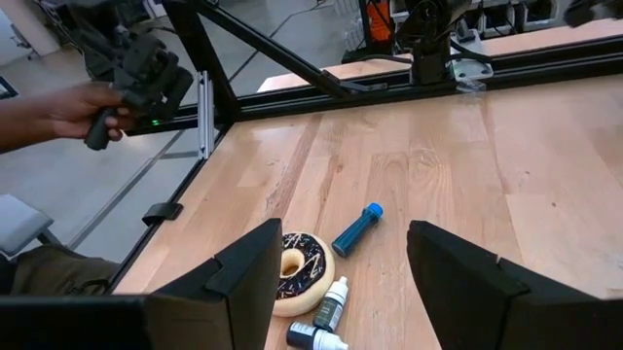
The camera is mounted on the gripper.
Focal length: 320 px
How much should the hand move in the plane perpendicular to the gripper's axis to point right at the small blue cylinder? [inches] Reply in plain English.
The offset is 0.8 inches right and 4.3 inches down.
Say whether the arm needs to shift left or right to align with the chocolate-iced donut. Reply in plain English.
I'd say left.
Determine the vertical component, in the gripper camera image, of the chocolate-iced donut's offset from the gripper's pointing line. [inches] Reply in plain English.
4.5 inches down relative to the gripper axis.
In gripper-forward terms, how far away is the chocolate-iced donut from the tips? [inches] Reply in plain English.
5.4 inches.
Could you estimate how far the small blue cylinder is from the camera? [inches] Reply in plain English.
It's about 11.9 inches away.
